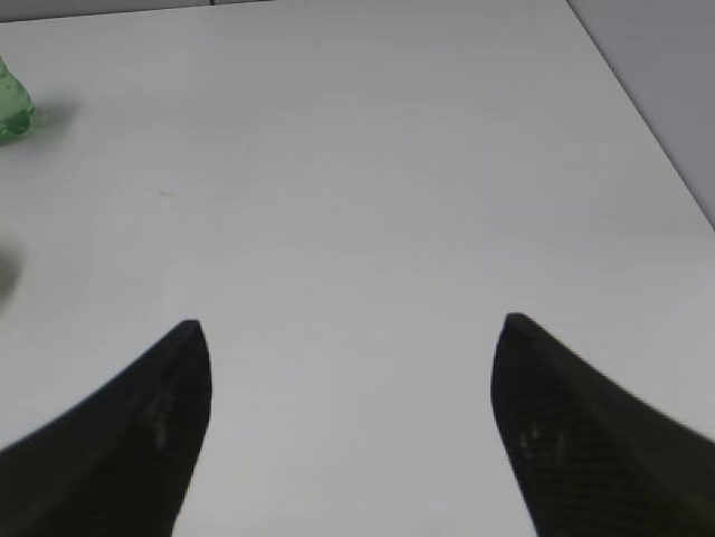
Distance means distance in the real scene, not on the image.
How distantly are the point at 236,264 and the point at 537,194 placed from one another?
0.236 metres

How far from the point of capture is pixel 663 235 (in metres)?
0.400

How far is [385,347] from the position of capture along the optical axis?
351 mm

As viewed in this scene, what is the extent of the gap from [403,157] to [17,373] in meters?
0.316

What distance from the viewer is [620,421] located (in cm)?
8.0

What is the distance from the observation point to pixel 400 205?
425mm

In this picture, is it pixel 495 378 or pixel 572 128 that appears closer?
pixel 495 378

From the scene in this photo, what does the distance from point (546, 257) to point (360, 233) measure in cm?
13.5

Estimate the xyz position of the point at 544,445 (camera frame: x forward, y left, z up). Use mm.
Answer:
(97, -33, -35)

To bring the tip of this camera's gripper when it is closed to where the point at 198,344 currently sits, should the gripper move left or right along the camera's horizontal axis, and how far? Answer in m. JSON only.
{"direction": "left", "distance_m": 0.031}

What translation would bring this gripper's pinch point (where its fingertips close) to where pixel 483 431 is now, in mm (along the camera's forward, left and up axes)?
(196, -72, -80)

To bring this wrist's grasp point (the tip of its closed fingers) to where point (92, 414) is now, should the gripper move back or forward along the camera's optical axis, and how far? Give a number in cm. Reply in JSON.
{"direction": "back", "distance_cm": 4.1}

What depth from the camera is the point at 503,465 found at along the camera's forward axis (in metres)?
0.305

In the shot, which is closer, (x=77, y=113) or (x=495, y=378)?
(x=495, y=378)

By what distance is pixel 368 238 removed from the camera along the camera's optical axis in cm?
40.6

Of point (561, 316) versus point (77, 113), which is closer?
point (561, 316)

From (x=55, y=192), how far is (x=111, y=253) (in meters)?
0.088

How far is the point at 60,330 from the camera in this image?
0.366 m

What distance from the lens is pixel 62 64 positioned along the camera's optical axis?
1.819 ft

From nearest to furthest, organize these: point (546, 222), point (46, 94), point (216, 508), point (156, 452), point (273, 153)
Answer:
point (156, 452) < point (216, 508) < point (546, 222) < point (273, 153) < point (46, 94)

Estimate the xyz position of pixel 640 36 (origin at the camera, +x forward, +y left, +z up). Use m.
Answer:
(0.487, -0.247, 0.186)

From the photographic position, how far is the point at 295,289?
1.248ft

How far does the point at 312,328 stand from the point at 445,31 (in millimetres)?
367

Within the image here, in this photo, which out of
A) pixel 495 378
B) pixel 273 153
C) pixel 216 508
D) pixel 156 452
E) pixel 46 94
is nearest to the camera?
pixel 156 452

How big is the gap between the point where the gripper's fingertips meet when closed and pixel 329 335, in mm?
240

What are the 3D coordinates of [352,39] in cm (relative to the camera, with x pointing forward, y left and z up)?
(56.7, 0.8, 21.4)

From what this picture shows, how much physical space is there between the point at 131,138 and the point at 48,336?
195 mm
